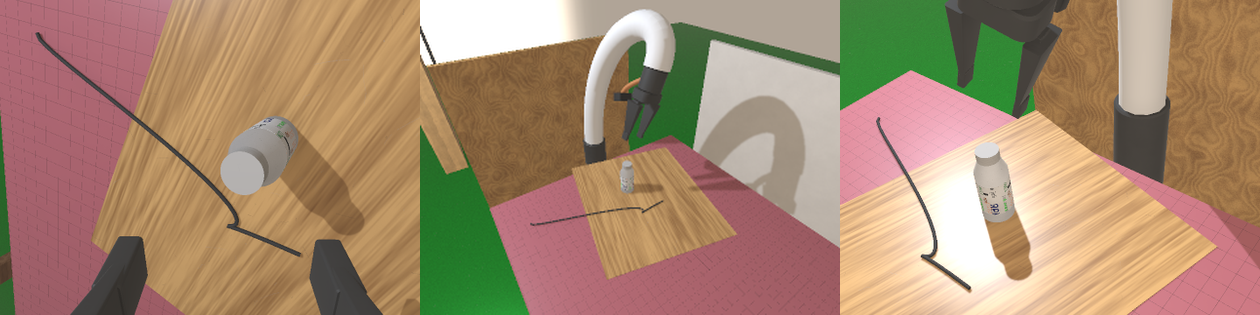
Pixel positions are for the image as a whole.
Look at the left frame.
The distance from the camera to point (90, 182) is 40 cm.
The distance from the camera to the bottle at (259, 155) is 19 cm.
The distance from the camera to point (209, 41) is 28 cm.
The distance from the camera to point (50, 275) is 51 cm.
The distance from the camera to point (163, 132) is 33 cm.
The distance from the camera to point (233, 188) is 19 cm.
